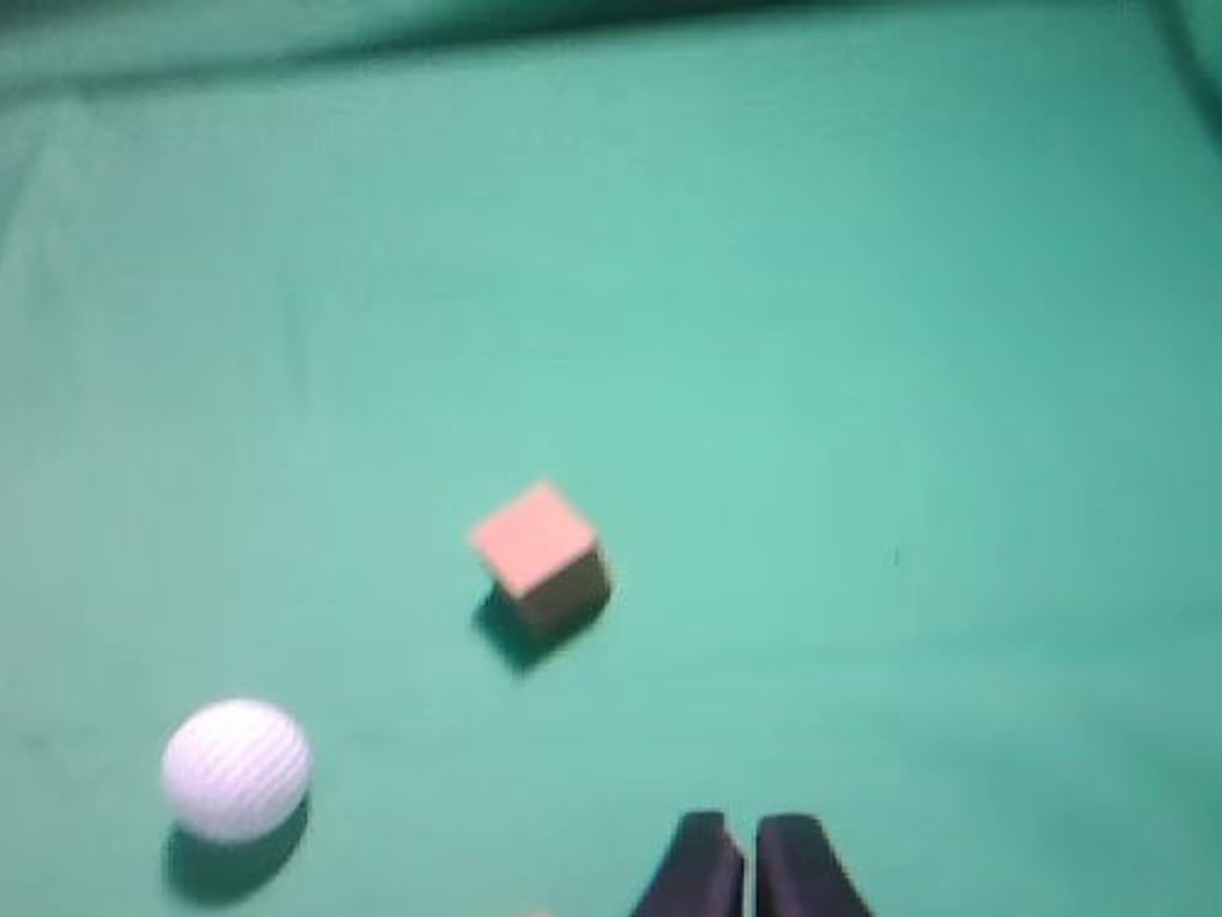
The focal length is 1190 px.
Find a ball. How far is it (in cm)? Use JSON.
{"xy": [237, 762], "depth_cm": 33.5}
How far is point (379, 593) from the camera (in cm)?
40.4
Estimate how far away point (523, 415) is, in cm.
43.8
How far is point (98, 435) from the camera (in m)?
0.462
